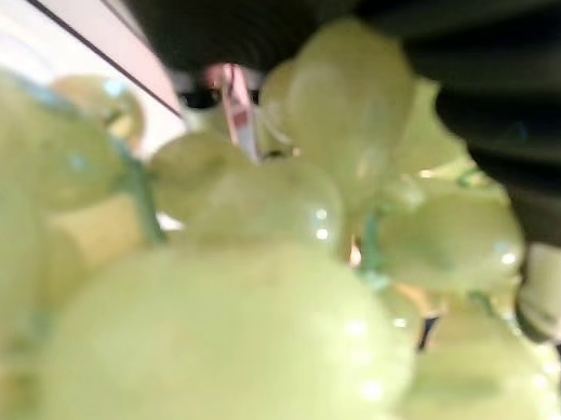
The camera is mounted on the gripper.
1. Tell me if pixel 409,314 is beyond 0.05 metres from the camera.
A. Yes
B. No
A. Yes
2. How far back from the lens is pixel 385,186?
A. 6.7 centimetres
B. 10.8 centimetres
A. 6.7 centimetres
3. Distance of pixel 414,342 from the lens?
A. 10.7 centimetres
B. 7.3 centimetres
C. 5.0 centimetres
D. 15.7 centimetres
B. 7.3 centimetres
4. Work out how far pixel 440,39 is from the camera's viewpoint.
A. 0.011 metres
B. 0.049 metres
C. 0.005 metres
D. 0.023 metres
B. 0.049 metres
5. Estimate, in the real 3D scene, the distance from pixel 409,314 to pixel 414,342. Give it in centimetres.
0.7 centimetres
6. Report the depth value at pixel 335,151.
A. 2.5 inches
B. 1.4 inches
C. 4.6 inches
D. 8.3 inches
A. 2.5 inches
